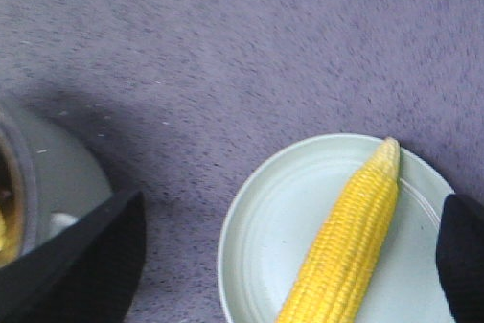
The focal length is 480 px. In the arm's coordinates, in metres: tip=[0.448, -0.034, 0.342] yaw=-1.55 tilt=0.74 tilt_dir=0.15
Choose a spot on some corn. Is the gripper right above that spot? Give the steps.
Corn: pixel (318, 312)
Where the gripper would land: (326, 267)
Error right in the picture ≈ -0.006 m
Error up in the picture ≈ -0.029 m
Picture right, in the arm's axes = (cos(yaw), sin(yaw)) = (cos(-1.55), sin(-1.55)) = (0.021, -1.000)
Picture up, in the arm's axes = (-sin(yaw), cos(yaw)) = (1.000, 0.021)
Move = error right × picture right + error up × picture up = -0.006 × (0.021, -1.000) + (-0.029) × (1.000, 0.021) = (-0.029, 0.005) m
New position = tip + move = (0.448, -0.034) + (-0.029, 0.005) = (0.419, -0.029) m
Length of the move = √((-0.029)² + 0.005²) = 0.029 m
Lined up (within 0.02 m)? 0.029 ≥ 0.02, so no
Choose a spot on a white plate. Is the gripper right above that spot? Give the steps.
White plate: pixel (280, 209)
Where the gripper would land: (326, 267)
Error right in the picture ≈ -0.039 m
Error up in the picture ≈ 0.048 m
Picture right, in the arm's axes = (cos(yaw), sin(yaw)) = (cos(-1.55), sin(-1.55)) = (0.021, -1.000)
Picture up, in the arm's axes = (-sin(yaw), cos(yaw)) = (1.000, 0.021)
Move = error right × picture right + error up × picture up = -0.039 × (0.021, -1.000) + 0.048 × (1.000, 0.021) = (0.047, 0.040) m
New position = tip + move = (0.448, -0.034) + (0.047, 0.040) = (0.495, 0.006) m
Length of the move = √(0.047² + 0.040²) = 0.062 m
Lined up (within 0.02 m)? 0.062 ≥ 0.02, so no
